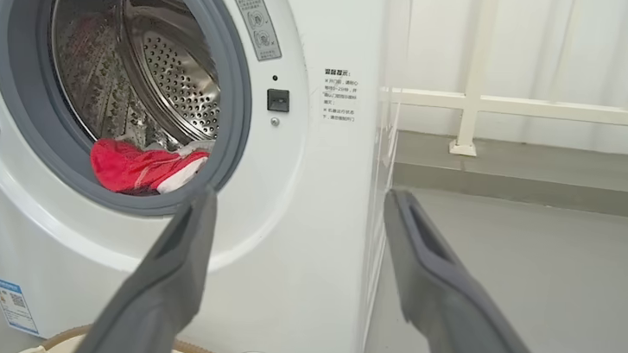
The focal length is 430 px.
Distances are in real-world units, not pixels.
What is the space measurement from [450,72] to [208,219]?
52.66 inches

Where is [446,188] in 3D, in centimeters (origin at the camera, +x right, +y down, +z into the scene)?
(38.3, 3.4, 126.3)

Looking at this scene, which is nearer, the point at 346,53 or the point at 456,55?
the point at 346,53

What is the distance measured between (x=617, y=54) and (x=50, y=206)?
1422mm

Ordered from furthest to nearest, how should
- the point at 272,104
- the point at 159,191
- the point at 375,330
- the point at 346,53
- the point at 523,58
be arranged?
the point at 523,58
the point at 375,330
the point at 159,191
the point at 272,104
the point at 346,53

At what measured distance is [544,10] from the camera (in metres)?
1.208

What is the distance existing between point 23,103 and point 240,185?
0.304 metres

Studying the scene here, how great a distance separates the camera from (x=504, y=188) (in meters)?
1.215

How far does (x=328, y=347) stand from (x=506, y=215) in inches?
32.07

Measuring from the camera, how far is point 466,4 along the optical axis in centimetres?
123.3

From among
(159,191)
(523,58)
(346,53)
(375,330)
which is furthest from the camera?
(523,58)

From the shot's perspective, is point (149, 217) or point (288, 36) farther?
point (149, 217)

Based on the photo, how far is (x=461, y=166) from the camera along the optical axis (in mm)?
1255

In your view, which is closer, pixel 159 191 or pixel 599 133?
pixel 159 191

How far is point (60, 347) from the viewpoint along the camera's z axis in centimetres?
53.9

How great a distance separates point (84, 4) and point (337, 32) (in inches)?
23.02

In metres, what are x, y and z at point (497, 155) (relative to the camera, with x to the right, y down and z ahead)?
(0.561, -0.065, 1.330)

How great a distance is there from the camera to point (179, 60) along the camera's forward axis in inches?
32.86

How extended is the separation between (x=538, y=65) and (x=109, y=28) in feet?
3.805

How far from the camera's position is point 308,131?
0.401 m

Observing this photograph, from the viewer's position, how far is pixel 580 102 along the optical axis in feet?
4.182

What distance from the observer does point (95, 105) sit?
0.754 metres

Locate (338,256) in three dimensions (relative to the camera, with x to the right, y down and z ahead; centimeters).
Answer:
(2.4, 8.5, 45.3)
